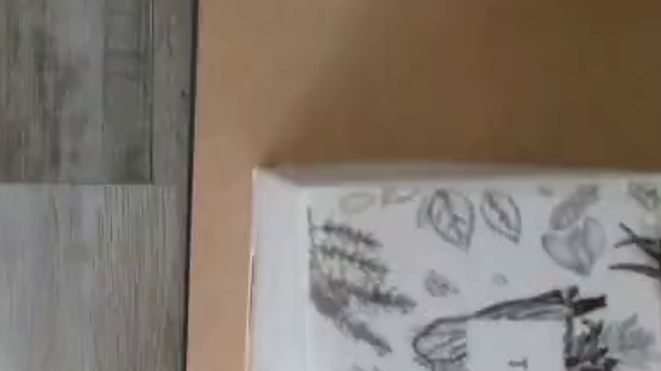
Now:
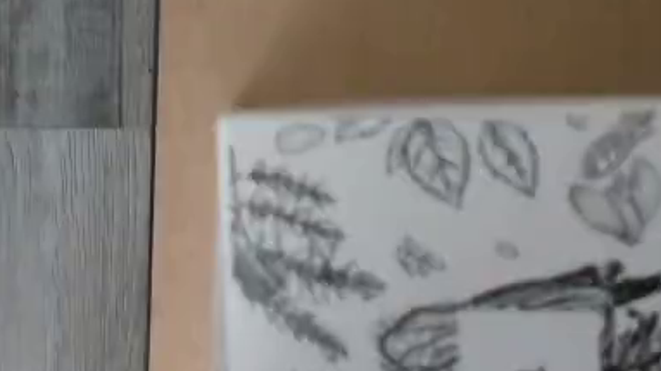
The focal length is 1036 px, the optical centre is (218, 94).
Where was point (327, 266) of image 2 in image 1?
[376, 290]
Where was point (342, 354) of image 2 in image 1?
[388, 351]
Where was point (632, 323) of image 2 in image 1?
[585, 328]
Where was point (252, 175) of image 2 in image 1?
[324, 227]
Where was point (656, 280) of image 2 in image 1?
[601, 299]
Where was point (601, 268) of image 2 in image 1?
[564, 291]
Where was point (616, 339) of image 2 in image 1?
[575, 339]
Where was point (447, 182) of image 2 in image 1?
[459, 232]
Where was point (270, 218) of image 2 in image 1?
[336, 257]
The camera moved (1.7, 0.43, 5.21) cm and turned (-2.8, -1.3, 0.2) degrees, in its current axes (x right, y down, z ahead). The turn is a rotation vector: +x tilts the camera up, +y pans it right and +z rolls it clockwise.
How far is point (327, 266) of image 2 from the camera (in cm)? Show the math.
Match in image 1: (376, 290)
Lens distortion: small
With the camera's turn undone = (376, 290) rotated by (2.8, 1.3, -0.2) degrees = (399, 238)
Parallax in x = 399 - 327 = 72 px
Pixels from centre = 399 - 218 = 181 px
Depth = (focal length * move right - pixels from centre * move ahead) / parallax = (1036 * 1.7 - 181 * 5.21) / 72 = (1761.2 - 943.01) / 72 = 818.19 / 72 = 11.4 cm
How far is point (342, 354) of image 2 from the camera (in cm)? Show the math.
Match in image 1: (388, 351)
Lens distortion: small
With the camera's turn undone = (388, 351) rotated by (2.8, 1.3, -0.2) degrees = (411, 298)
Parallax in x = 411 - 342 = 69 px
Pixels from centre = 411 - 218 = 193 px
Depth = (focal length * move right - pixels from centre * move ahead) / parallax = (1036 * 1.7 - 193 * 5.21) / 69 = (1761.2 - 1005.53) / 69 = 755.67 / 69 = 11.0 cm
